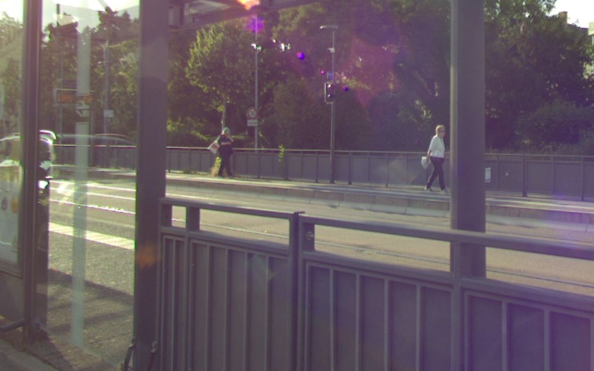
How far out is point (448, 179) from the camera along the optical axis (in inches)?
632

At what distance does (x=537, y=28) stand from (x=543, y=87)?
4.14 metres

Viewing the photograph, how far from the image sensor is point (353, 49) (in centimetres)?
2770

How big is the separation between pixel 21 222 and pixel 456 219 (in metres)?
7.42

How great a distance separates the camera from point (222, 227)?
1198cm

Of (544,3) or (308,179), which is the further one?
(544,3)

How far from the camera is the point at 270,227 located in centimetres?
1174

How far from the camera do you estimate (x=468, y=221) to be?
12.3 meters

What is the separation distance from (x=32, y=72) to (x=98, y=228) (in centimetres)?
514

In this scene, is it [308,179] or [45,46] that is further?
[308,179]

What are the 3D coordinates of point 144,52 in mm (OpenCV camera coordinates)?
(-707, -613, 3126)

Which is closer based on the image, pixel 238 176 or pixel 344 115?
pixel 238 176

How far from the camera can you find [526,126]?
88.1 ft

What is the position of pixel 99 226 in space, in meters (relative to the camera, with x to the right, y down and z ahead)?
(-2.67, 0.52, 9.54)

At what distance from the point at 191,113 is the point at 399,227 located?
28.4 meters

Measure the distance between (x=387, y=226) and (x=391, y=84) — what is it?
20082 mm

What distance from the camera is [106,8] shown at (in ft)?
23.7

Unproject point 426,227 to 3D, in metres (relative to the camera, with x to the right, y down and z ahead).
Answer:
(2.34, 0.74, 11.62)

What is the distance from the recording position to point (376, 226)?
38.7 ft

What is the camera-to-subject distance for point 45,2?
4.16 meters

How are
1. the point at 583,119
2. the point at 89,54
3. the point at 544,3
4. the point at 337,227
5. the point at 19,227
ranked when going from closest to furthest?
the point at 89,54
the point at 19,227
the point at 337,227
the point at 583,119
the point at 544,3

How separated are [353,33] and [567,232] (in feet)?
61.4

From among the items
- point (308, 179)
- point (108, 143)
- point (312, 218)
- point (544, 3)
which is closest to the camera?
point (312, 218)
